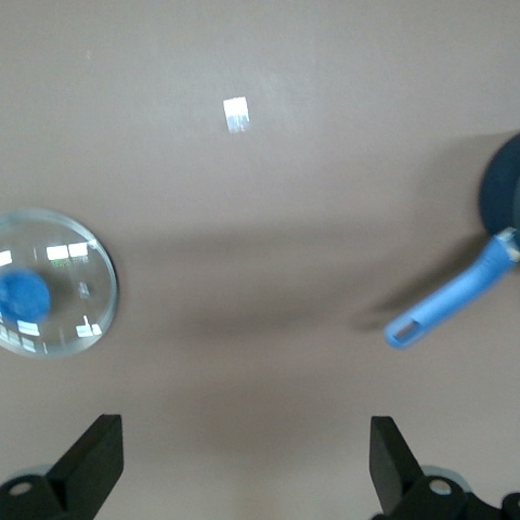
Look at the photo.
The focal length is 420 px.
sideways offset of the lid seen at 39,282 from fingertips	23.2 centimetres left
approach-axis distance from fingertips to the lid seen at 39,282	26.7 centimetres
